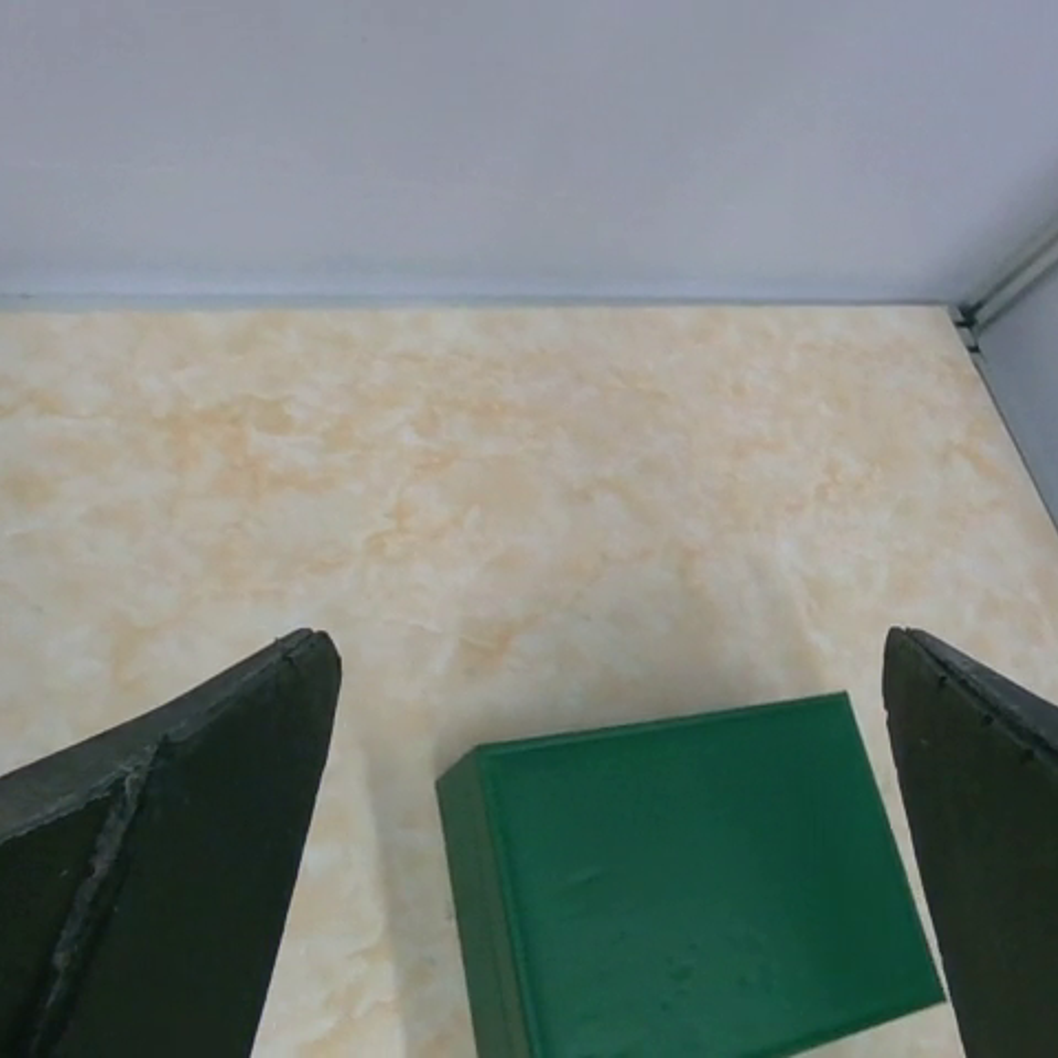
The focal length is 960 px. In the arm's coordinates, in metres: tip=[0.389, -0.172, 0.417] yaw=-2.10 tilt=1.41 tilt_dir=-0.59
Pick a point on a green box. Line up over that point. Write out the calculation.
Green box: at (684, 904)
Spot straight below the gripper: (317, 944)
Error right in the image ≈ 0.161 m
Error up in the image ≈ 0.016 m
Image right, in the arm's axes = (cos(yaw), sin(yaw)) = (cos(-2.10), sin(-2.10)) = (-0.505, -0.863)
Image up, in the arm's axes = (-sin(yaw), cos(yaw)) = (0.863, -0.505)
Move = error right × image right + error up × image up = 0.161 × (-0.505, -0.863) + 0.016 × (0.863, -0.505) = (-0.067, -0.147) m
Target = tip + move = (0.389, -0.172) + (-0.067, -0.147) = (0.322, -0.319) m
Length of the move = √((-0.067)² + (-0.147)²) = 0.162 m
Lined up before moving (within 0.02 m)? 0.162 ≥ 0.02, so no
